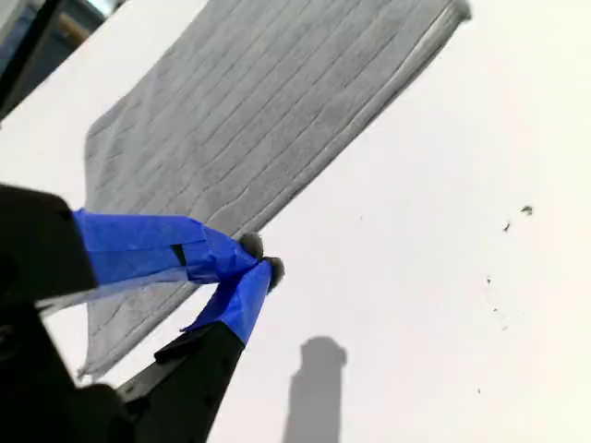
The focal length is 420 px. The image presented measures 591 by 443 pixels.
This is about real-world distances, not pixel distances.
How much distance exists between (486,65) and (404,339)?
12.2 cm

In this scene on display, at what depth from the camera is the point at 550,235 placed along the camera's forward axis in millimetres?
143

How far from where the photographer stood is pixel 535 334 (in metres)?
0.136

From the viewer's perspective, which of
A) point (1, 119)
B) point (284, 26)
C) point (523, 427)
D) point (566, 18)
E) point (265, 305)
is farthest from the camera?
point (1, 119)

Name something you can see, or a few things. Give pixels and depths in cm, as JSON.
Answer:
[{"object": "towel", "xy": [258, 120], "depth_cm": 27.2}]

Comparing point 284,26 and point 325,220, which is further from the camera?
point 284,26

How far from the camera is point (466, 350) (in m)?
0.146

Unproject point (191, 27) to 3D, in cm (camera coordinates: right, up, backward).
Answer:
(-9.6, 17.3, -37.4)

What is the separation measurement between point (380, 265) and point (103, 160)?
0.983ft

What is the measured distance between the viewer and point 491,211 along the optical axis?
0.159 metres

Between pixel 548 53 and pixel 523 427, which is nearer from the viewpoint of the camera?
pixel 523 427

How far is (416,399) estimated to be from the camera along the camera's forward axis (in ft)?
0.493

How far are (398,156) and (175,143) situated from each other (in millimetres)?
190

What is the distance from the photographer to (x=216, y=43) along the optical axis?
0.339m

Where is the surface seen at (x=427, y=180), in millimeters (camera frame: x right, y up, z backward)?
(55, 18, -181)

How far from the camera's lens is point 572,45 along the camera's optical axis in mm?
160

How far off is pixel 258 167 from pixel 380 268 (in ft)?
0.359

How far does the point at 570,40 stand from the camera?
6.33 inches
